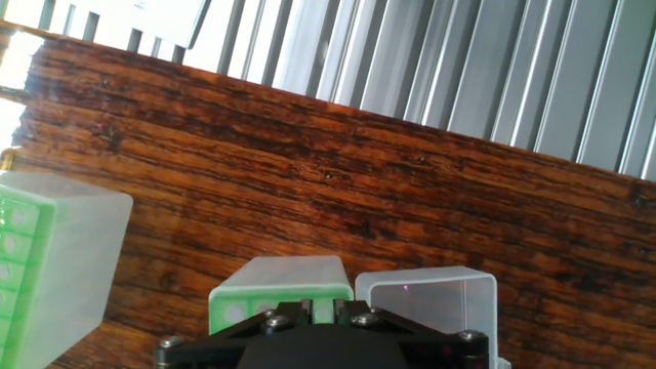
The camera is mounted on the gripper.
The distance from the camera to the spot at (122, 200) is 388 mm.
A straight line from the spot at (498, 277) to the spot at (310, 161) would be 196 mm long.
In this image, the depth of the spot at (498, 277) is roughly 413 mm.
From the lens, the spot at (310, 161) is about 409 mm away.
